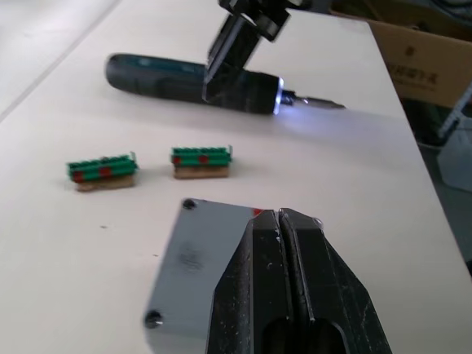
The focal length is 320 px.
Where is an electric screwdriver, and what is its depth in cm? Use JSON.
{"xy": [258, 93], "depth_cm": 30.0}
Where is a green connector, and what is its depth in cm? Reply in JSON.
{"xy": [183, 157], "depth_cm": 25.5}
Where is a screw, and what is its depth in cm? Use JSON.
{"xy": [154, 318], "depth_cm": 13.3}
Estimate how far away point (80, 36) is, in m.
0.394
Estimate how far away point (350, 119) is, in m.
0.338
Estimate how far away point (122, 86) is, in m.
0.315
